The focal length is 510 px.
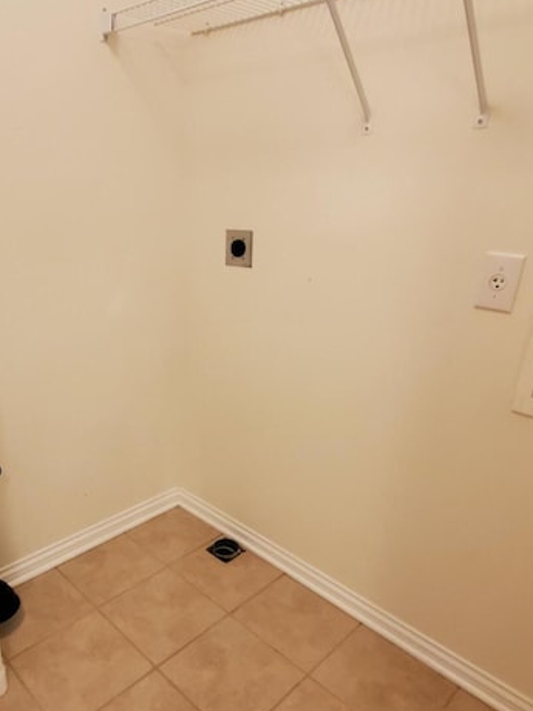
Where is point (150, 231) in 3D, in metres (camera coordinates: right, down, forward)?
(-0.40, -0.41, 1.73)

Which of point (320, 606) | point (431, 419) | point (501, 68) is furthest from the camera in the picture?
point (320, 606)

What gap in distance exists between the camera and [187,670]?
1.33 metres

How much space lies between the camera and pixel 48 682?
4.04ft

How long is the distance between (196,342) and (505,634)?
1285mm

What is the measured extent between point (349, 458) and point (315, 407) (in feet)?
0.60

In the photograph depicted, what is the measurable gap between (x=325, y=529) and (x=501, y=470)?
59 cm

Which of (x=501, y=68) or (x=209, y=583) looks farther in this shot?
(x=209, y=583)

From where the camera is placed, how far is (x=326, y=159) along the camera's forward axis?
56.9 inches

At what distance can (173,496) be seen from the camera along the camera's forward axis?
209 cm

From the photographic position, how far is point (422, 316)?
1.35 metres

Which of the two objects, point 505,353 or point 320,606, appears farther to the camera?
point 320,606

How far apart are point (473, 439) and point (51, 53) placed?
148cm

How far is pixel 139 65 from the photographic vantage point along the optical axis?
5.23 feet

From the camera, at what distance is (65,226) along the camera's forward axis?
4.88 ft

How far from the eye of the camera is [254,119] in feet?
5.18

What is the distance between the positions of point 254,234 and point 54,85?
686mm

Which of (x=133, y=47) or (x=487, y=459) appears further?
(x=133, y=47)

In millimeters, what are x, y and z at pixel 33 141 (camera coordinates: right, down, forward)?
(-642, -572, 1372)

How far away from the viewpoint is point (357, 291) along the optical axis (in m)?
1.45

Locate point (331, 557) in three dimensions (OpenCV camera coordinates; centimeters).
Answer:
(20, 67, 166)

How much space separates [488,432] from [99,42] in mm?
1476

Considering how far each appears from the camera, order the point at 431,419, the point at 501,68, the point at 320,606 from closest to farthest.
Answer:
the point at 501,68
the point at 431,419
the point at 320,606
